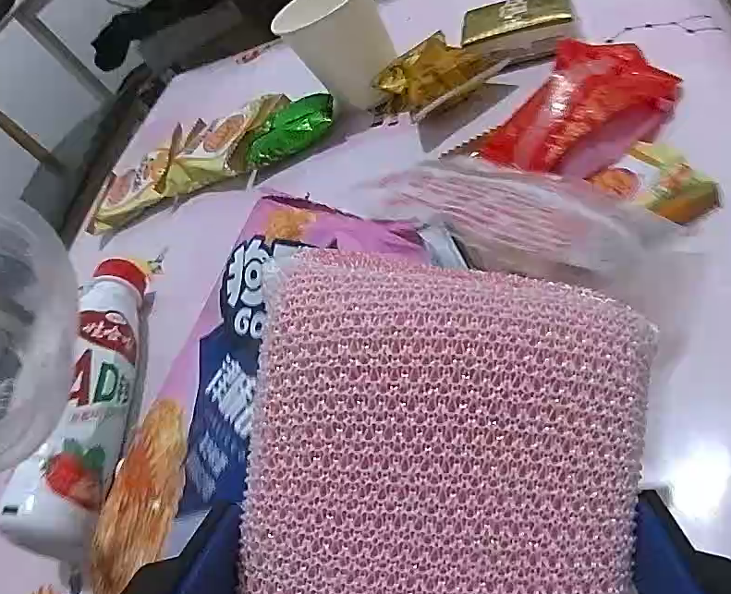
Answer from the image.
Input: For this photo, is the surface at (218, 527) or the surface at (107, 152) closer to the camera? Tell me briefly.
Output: The nearer one is the surface at (218, 527).
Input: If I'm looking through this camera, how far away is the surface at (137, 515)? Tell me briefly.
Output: Looks like 214 mm.
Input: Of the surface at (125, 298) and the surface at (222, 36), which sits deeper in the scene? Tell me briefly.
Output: The surface at (222, 36) is the more distant one.
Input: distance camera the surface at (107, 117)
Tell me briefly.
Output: The camera is 959 mm from the surface at (107, 117).
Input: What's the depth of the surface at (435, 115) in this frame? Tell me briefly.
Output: 341 mm from the camera.
